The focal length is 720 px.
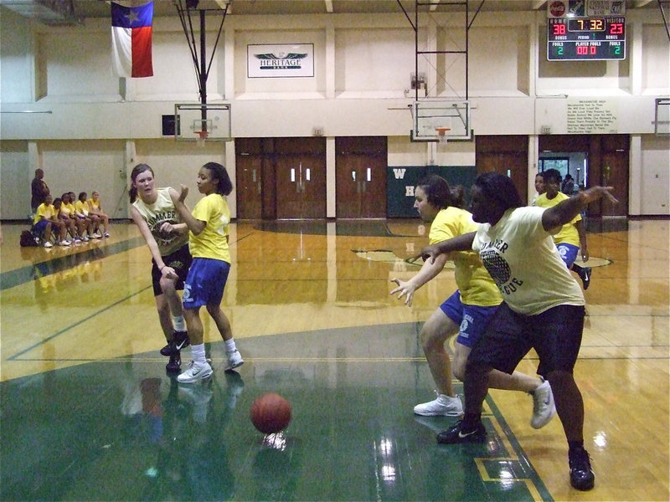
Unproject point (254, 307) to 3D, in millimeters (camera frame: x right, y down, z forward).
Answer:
(-1008, 705, 8938)

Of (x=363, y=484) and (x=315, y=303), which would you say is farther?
(x=315, y=303)

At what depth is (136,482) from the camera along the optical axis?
12.1 ft

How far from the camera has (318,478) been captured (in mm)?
3715

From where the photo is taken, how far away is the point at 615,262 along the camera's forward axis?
13.0 m

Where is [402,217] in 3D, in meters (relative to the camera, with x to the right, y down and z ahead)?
(2.42, -1.19, 25.77)

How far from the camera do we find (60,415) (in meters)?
4.83

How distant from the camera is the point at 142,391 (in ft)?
17.7

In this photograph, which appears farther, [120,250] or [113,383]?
[120,250]

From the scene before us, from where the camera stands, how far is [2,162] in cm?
2589

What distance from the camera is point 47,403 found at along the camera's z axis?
5098mm

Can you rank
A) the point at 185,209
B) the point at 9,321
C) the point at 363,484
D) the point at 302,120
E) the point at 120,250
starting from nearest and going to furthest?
the point at 363,484 < the point at 185,209 < the point at 9,321 < the point at 120,250 < the point at 302,120

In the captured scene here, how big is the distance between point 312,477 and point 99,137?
2361 centimetres

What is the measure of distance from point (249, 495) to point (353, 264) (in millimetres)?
9563

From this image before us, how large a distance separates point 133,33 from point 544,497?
63.2ft

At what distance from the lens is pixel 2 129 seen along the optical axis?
83.1 ft

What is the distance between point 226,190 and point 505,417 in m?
2.74

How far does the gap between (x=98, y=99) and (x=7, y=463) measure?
76.6 ft

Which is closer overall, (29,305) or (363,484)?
(363,484)

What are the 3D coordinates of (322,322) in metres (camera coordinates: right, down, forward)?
(-0.14, 0.80, 7.97)

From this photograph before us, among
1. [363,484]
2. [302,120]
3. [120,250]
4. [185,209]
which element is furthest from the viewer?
[302,120]

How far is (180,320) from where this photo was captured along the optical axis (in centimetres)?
633

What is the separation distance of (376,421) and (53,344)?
3787 millimetres
